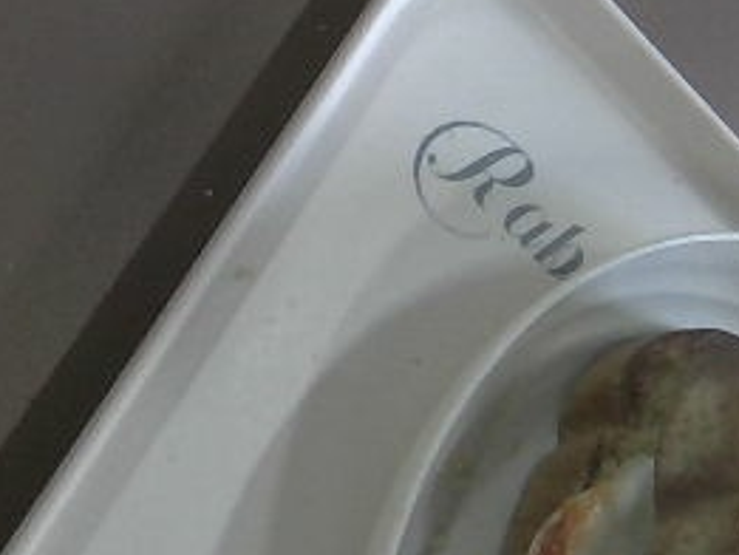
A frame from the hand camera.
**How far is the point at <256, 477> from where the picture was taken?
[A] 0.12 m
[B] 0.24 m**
B

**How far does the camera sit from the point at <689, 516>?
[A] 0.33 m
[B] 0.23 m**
B

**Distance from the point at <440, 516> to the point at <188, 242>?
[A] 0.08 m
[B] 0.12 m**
A

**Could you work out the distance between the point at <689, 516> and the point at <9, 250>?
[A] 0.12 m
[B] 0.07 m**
A

